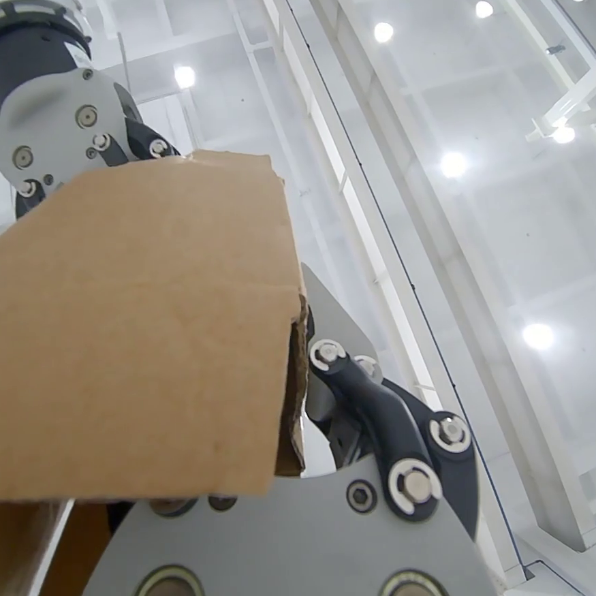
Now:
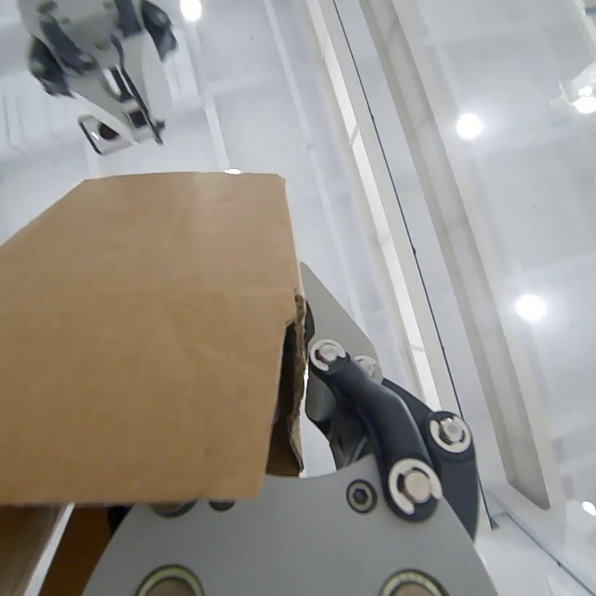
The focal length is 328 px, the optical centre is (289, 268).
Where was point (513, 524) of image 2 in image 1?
[548, 572]
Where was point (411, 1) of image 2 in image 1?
[386, 57]
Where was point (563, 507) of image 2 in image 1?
out of view
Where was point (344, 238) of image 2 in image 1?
[343, 279]
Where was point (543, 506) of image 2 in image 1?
[579, 549]
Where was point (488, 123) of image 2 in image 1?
[472, 161]
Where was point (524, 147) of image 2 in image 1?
[509, 180]
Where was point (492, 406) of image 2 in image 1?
[512, 444]
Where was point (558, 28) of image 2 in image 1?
[527, 69]
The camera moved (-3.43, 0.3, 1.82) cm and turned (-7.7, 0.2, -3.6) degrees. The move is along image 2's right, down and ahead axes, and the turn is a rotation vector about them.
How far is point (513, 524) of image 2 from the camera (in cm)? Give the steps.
In image 1: (548, 572)
Lens distortion: too large to triangulate
Depth ≈ 522.3 cm
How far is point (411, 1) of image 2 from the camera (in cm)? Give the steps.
In image 1: (386, 57)
Lens distortion: too large to triangulate
Depth ≈ 606.2 cm
